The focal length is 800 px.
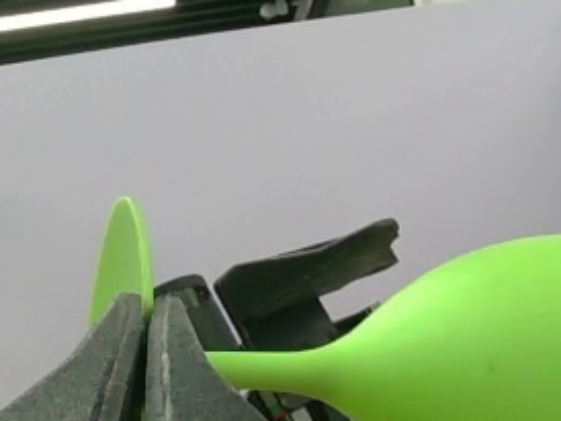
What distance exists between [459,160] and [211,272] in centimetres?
30.0

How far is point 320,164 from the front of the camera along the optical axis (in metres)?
0.892

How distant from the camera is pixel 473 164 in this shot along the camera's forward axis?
910 mm

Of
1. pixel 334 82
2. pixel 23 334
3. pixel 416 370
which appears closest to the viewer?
pixel 416 370

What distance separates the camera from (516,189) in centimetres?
91.2

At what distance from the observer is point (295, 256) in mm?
297

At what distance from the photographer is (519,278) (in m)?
0.192

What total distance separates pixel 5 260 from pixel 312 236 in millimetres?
338

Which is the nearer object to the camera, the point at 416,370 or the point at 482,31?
the point at 416,370

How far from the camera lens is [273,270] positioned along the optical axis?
1.000 feet

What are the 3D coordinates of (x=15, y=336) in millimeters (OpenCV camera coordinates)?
(-288, 137, 838)

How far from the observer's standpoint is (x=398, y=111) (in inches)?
35.69

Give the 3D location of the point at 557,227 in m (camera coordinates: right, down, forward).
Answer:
(0.301, 0.019, 0.913)

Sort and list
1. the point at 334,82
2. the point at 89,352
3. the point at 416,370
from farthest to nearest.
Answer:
the point at 334,82
the point at 416,370
the point at 89,352

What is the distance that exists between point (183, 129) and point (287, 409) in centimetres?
59.8

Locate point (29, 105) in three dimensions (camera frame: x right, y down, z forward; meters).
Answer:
(-0.280, -0.118, 0.866)

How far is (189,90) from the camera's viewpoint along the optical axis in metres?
0.885

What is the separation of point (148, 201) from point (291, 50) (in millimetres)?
233

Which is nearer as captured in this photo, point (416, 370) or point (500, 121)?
point (416, 370)

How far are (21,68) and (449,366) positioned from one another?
786 millimetres

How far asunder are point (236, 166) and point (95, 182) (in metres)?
0.157

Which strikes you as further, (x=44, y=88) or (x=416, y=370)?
(x=44, y=88)

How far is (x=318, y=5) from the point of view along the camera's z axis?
3348mm
